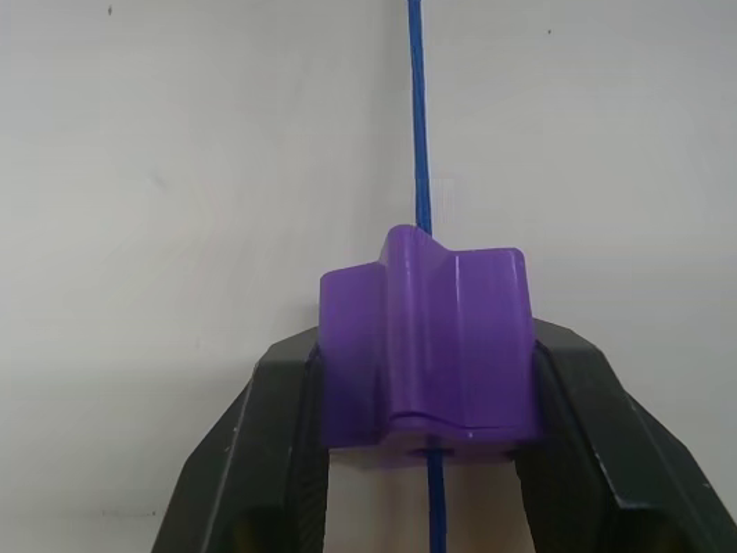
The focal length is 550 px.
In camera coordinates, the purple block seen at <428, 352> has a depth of 7.4cm.
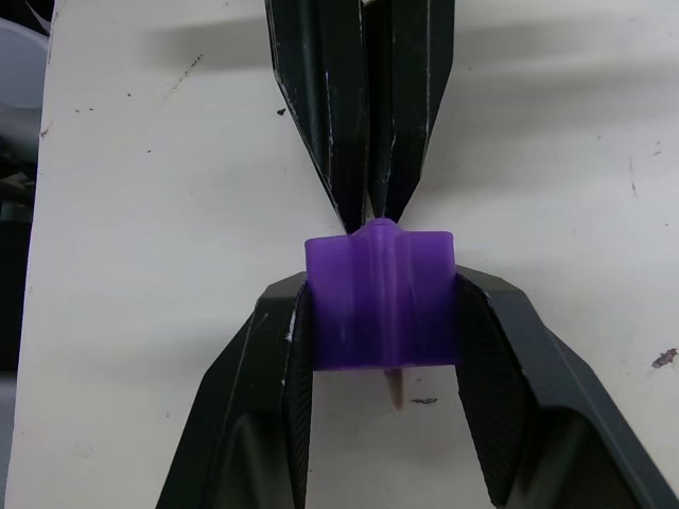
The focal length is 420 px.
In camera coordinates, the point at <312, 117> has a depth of 8.6cm.
